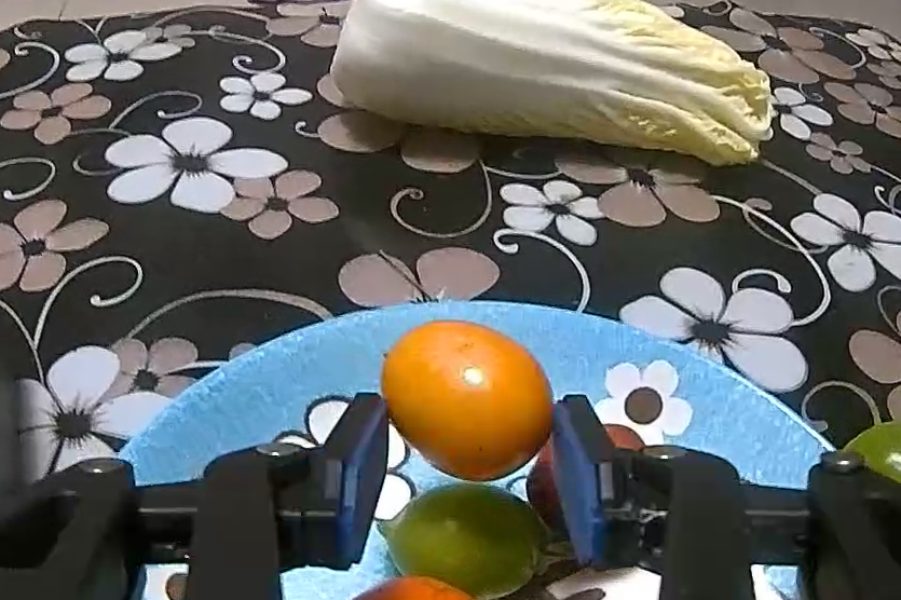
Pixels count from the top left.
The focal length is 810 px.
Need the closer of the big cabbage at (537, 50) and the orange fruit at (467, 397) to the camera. The orange fruit
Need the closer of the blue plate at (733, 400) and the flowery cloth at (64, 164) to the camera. The blue plate
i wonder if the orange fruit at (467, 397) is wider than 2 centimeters Yes
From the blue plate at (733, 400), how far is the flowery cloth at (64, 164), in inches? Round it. About 11 inches
